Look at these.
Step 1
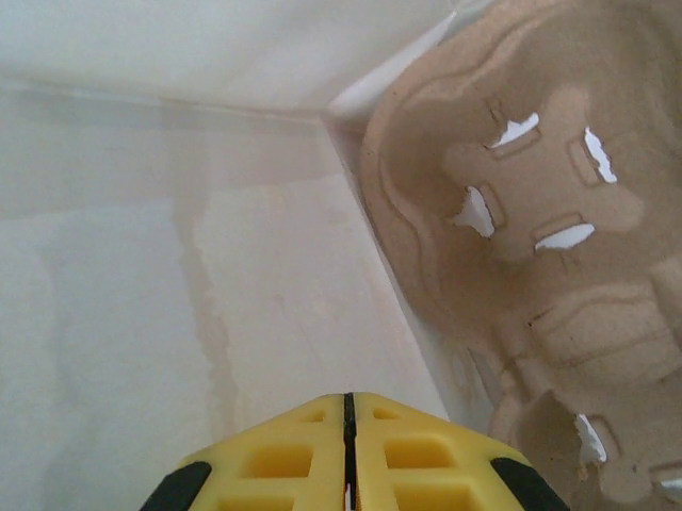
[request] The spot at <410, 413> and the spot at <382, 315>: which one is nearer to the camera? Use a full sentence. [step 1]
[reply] Of the spot at <410, 413> and the spot at <382, 315>, the one in front from the camera's view is the spot at <410, 413>.
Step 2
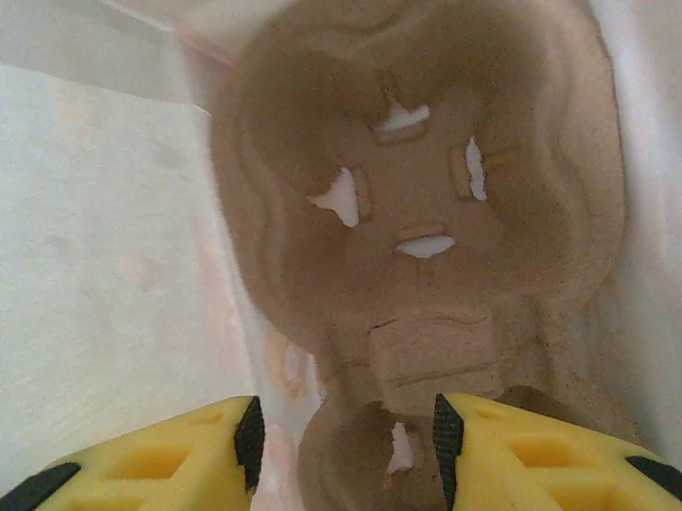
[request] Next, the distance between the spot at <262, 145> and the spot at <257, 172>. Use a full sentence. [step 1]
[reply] The distance from the spot at <262, 145> to the spot at <257, 172> is 14 millimeters.
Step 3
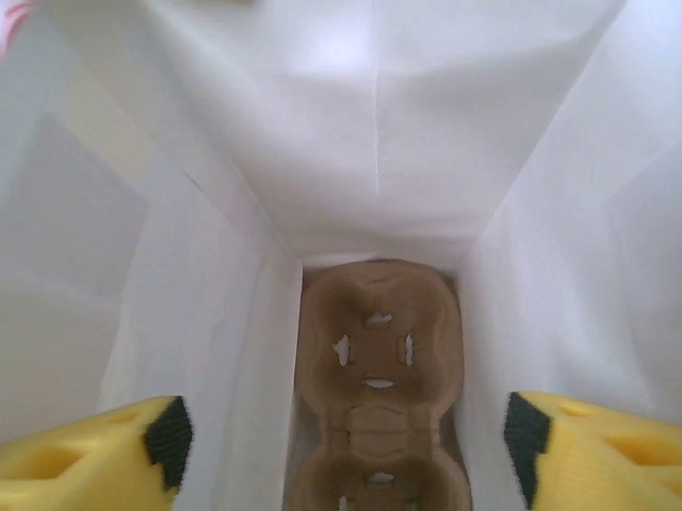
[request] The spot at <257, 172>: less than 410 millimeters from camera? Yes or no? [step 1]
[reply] Yes.
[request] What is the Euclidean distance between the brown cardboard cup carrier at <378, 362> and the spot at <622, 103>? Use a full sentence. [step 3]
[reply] From the brown cardboard cup carrier at <378, 362> to the spot at <622, 103> it is 221 millimeters.
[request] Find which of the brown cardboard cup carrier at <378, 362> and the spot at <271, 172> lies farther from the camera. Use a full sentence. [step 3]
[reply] Of the pair the brown cardboard cup carrier at <378, 362> and the spot at <271, 172>, the one farther out is the brown cardboard cup carrier at <378, 362>.
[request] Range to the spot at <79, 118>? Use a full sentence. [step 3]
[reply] Looking through the camera, the spot at <79, 118> is about 93 millimeters away.
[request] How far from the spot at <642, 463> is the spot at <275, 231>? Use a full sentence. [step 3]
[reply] From the spot at <275, 231> to the spot at <642, 463> it is 182 millimeters.
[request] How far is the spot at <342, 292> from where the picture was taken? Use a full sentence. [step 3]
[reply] The spot at <342, 292> lies at roughly 277 millimeters from the camera.
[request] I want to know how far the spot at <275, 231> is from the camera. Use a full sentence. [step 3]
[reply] The spot at <275, 231> appears at a camera distance of 223 millimeters.
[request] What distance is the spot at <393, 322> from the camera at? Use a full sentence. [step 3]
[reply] The distance from the camera to the spot at <393, 322> is 289 millimeters.
